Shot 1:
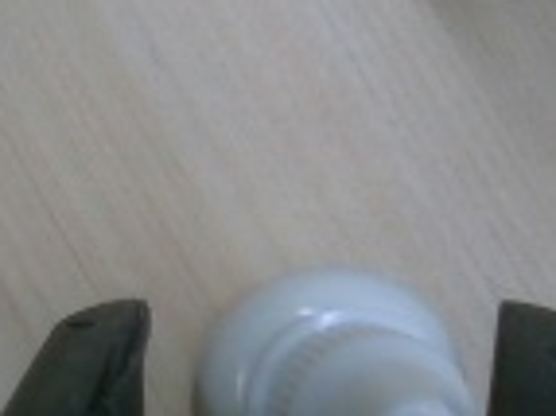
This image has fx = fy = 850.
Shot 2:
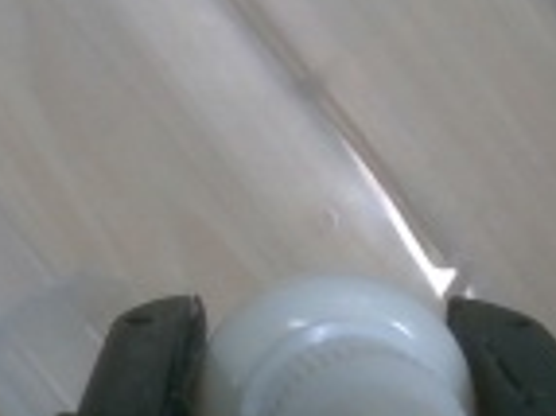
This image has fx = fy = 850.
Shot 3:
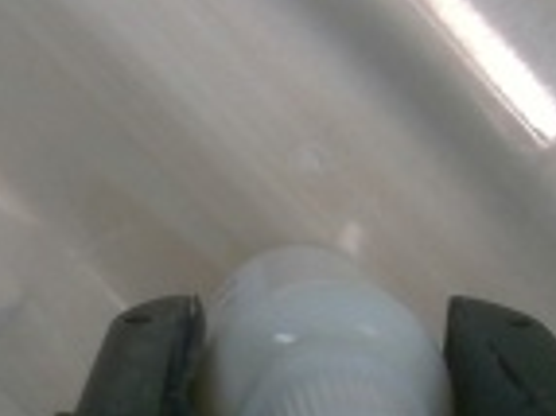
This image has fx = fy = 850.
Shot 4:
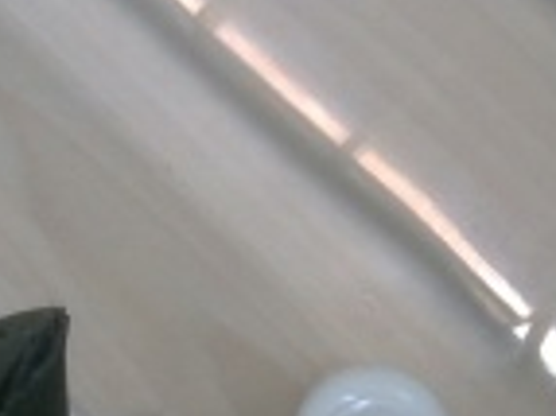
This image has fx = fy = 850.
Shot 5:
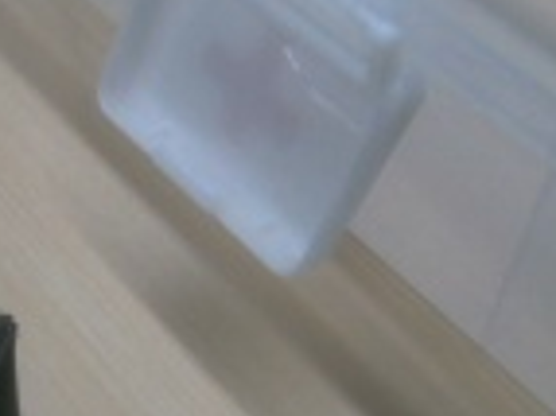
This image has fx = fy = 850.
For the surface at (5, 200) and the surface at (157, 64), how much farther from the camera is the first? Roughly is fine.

approximately 6 cm

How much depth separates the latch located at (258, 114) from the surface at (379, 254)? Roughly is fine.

approximately 5 cm

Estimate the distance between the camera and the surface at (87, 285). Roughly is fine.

approximately 23 cm

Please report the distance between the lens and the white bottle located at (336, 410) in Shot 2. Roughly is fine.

approximately 7 cm

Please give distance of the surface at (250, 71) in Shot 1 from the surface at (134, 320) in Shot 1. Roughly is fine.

approximately 6 cm

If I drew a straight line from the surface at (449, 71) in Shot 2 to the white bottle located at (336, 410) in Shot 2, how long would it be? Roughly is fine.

approximately 19 cm

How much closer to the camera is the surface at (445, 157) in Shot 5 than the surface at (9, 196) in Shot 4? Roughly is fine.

4 cm

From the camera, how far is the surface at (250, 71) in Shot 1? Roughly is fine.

approximately 15 cm

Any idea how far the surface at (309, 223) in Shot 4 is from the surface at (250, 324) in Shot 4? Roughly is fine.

approximately 3 cm

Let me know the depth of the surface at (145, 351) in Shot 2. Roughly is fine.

approximately 9 cm

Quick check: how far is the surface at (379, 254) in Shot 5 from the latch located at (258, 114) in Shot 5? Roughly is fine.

approximately 7 cm

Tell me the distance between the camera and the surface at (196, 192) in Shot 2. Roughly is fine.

approximately 24 cm

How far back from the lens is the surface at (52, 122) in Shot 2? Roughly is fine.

approximately 24 cm

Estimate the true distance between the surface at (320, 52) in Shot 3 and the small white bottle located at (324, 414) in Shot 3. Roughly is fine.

approximately 8 cm

